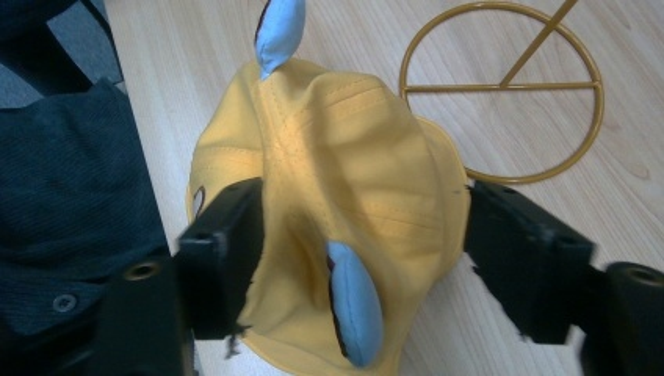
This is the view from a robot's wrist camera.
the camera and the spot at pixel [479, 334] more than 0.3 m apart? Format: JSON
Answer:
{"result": false}
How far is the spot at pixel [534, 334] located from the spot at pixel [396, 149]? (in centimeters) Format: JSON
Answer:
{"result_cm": 11.0}
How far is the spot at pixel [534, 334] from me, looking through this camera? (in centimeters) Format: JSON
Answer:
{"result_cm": 7.2}
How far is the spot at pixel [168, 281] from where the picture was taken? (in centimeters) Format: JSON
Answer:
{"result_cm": 6.4}
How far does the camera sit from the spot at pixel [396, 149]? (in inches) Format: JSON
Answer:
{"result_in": 6.7}
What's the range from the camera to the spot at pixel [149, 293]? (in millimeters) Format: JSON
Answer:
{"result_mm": 61}
